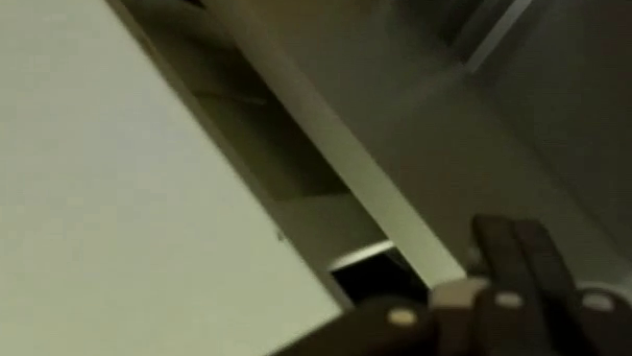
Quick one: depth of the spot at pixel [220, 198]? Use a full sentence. The estimated depth of the spot at pixel [220, 198] from the camera is 0.232 metres.
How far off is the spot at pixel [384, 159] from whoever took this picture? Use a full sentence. Relative to the camera, the spot at pixel [384, 159] sits at a depth of 0.293 metres.
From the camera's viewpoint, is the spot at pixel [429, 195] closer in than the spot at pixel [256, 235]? No
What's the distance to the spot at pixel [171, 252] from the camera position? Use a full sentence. The spot at pixel [171, 252] sits 0.239 metres from the camera.
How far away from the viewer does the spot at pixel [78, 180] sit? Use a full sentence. Judging by eye, the spot at pixel [78, 180] is 0.252 metres from the camera.
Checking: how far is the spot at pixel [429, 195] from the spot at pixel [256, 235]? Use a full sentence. Measured point to point, the spot at pixel [429, 195] and the spot at pixel [256, 235] are 0.101 metres apart.
